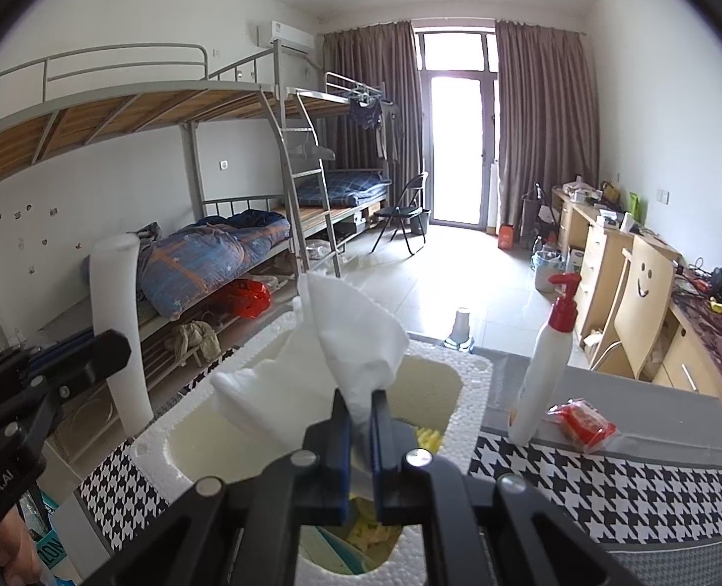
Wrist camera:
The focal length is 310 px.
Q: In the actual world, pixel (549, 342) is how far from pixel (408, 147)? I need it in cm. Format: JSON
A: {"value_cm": 351.4}
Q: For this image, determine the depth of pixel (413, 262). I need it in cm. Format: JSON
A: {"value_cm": 269.5}
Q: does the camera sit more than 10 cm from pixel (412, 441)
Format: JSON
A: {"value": false}
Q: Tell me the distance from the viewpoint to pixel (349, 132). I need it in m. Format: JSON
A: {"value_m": 3.490}
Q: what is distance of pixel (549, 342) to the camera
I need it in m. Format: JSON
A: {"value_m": 0.236}
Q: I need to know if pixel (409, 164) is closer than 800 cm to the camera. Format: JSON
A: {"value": true}
